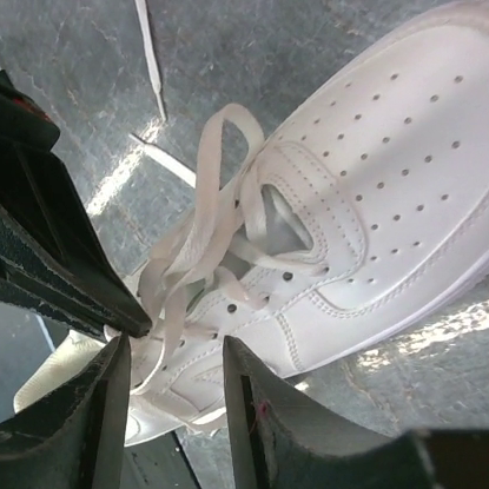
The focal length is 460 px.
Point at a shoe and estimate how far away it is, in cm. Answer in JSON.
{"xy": [414, 171], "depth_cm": 14.2}
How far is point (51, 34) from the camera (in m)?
0.353
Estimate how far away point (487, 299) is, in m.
0.187
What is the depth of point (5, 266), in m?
0.143
